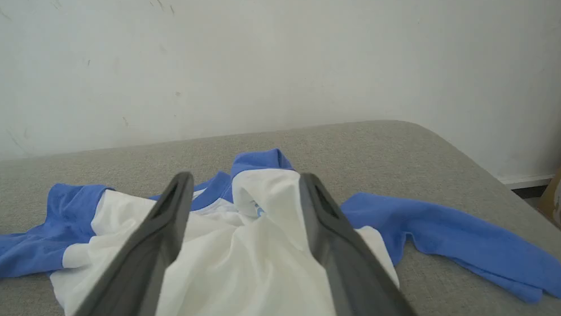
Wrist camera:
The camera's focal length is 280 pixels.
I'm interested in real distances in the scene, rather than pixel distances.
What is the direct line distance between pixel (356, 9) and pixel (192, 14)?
0.278 metres
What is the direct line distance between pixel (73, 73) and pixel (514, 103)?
0.903 metres
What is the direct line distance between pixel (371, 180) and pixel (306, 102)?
0.261 metres
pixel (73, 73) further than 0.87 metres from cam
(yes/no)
no
